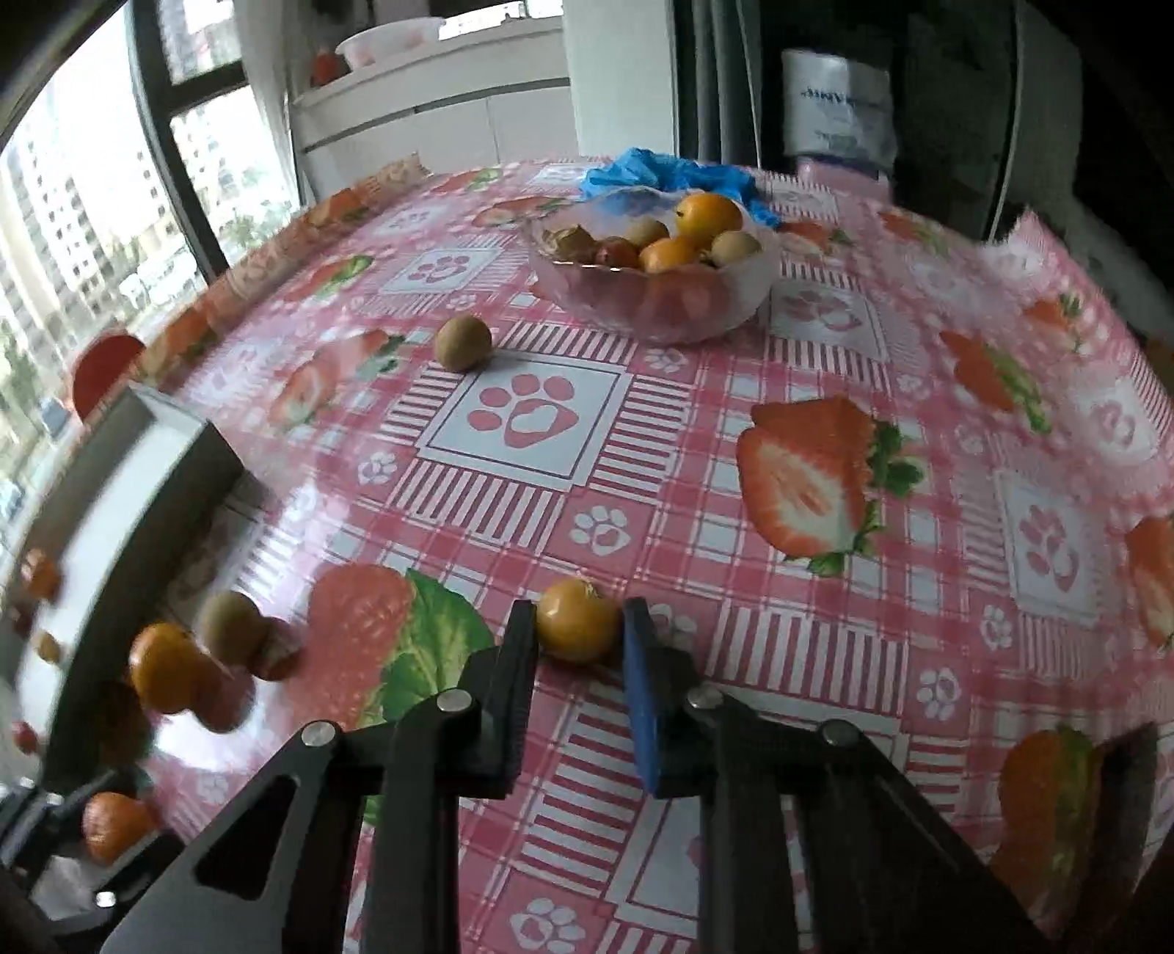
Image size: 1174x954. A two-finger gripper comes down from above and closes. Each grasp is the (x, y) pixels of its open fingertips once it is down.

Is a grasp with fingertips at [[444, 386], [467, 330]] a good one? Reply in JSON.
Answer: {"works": true}

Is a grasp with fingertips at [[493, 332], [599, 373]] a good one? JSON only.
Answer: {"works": false, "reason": "slips"}

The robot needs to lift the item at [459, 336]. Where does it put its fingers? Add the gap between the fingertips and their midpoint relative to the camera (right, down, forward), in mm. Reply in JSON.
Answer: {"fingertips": [[426, 363], [508, 348]], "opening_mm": 42, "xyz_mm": [-53, -71, 206]}

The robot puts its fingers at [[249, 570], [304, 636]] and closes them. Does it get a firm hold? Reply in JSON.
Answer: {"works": false, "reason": "slips"}

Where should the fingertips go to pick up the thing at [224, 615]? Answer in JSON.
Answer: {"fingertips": [[211, 693], [281, 576]]}

